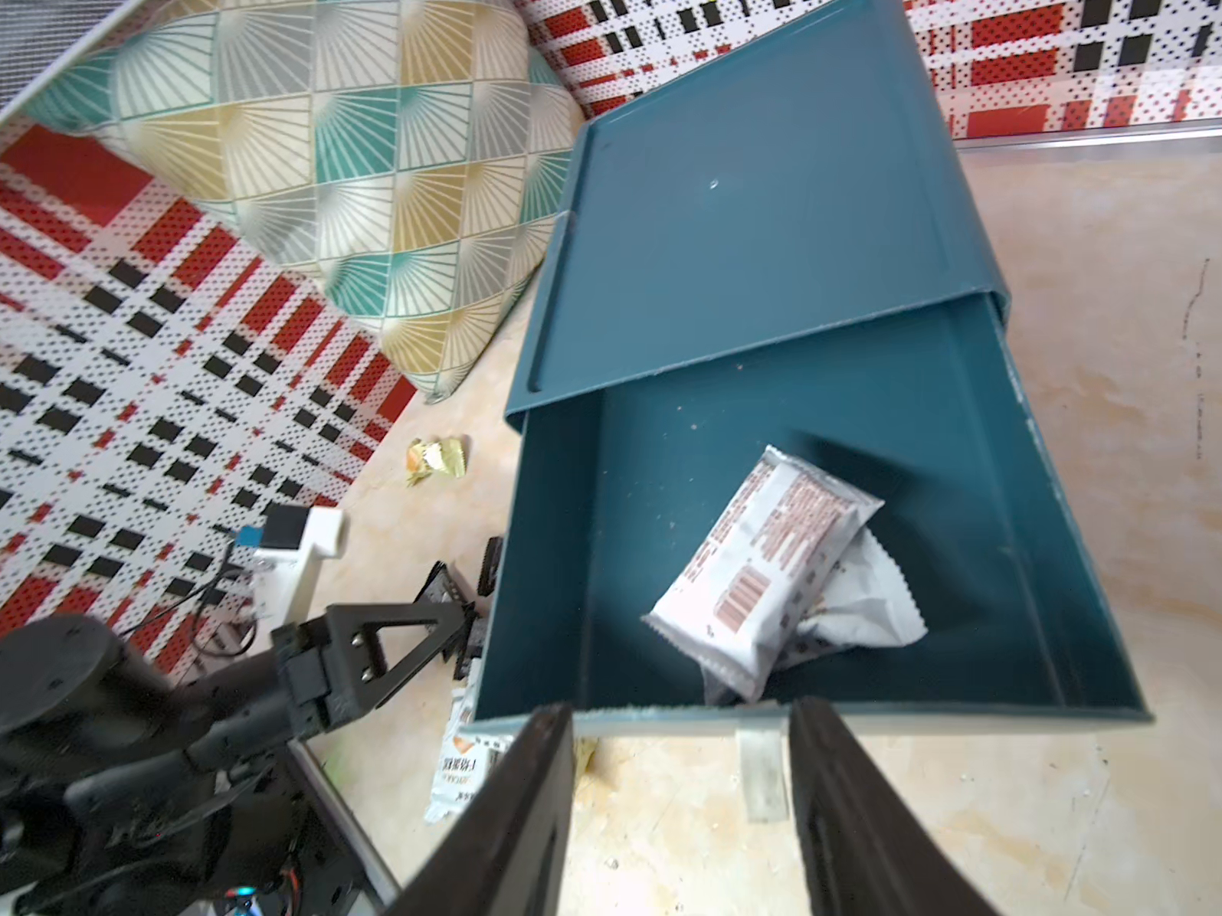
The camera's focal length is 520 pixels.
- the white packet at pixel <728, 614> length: 77 mm
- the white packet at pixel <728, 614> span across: 43 mm
